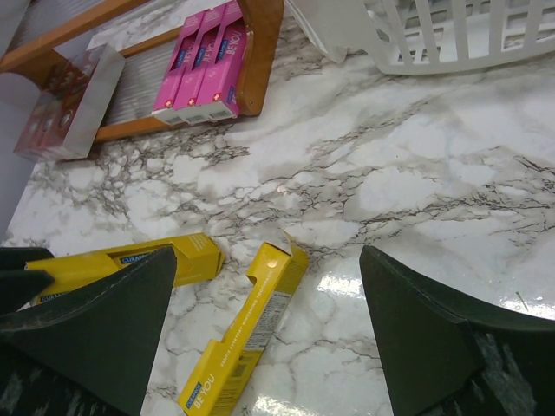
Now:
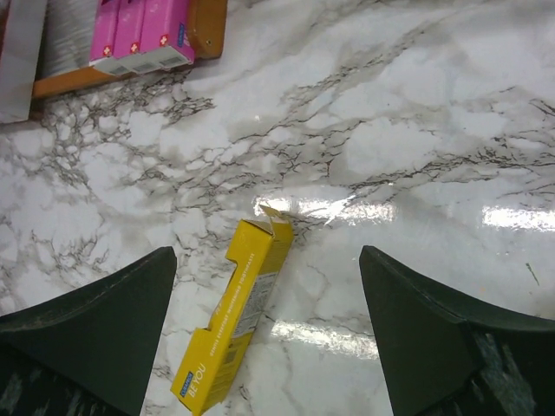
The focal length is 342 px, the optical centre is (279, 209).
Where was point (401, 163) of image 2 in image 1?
[406, 203]
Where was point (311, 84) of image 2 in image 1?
[333, 139]
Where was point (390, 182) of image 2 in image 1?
[397, 219]
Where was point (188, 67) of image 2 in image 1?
[232, 121]
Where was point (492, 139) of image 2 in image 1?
[484, 186]
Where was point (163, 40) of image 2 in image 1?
[216, 96]
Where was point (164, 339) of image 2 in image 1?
[174, 358]
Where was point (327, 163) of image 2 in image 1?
[342, 202]
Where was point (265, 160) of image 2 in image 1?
[289, 198]
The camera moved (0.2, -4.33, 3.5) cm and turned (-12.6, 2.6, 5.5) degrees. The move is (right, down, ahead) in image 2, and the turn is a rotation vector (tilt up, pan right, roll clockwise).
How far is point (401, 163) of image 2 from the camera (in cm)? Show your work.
Same point in image 1: (406, 203)
Lens distortion: small
Without the rotation = (406, 203) rotated by (12.6, -2.6, -5.5) degrees = (388, 115)
Disparity in y = 115 − 163 = -48 px
Pixels from centre = 115 − 209 = -94 px
Depth = (focal length × move down − pixels from centre × move ahead) ÷ disparity = (342 × (-4.33) − (-94) × 3.5) ÷ (-48) = (-1480.86 − (-329)) ÷ (-48) = -1151.86 ÷ (-48) = 24.0 cm
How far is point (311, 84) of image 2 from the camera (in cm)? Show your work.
Same point in image 1: (333, 139)
Lens distortion: small
Without the rotation = (333, 139) rotated by (12.6, -2.6, -5.5) degrees = (309, 52)
Disparity in y = 52 − 84 = -32 px
Pixels from centre = 52 − 209 = -157 px
Depth = (focal length × move down − pixels from centre × move ahead) ÷ disparity = (342 × (-4.33) − (-157) × 3.5) ÷ (-32) = (-1480.86 − (-549.5)) ÷ (-32) = -931.36 ÷ (-32) = 29.1 cm
